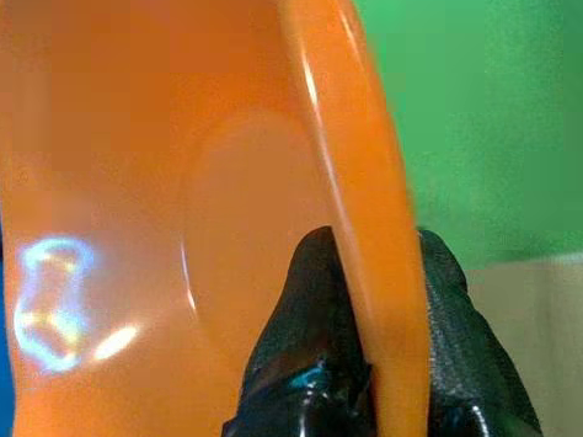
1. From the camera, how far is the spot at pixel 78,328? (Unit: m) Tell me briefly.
The camera is separated from the spot at pixel 78,328 by 0.200m.
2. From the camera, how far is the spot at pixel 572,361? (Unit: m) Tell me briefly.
The camera is separated from the spot at pixel 572,361 by 0.305m.
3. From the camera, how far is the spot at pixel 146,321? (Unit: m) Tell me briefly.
The camera is separated from the spot at pixel 146,321 by 0.189m.
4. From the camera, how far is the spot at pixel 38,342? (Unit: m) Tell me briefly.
The camera is separated from the spot at pixel 38,342 by 0.205m.
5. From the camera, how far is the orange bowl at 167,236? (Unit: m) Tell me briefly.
The camera is separated from the orange bowl at 167,236 by 0.178m.
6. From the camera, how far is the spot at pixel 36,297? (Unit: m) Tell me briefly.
The camera is separated from the spot at pixel 36,297 by 0.205m.
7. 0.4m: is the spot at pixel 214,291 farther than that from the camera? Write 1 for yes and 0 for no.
0
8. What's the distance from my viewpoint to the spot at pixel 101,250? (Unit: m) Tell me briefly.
Measured from the camera, the spot at pixel 101,250 is 0.191m away.
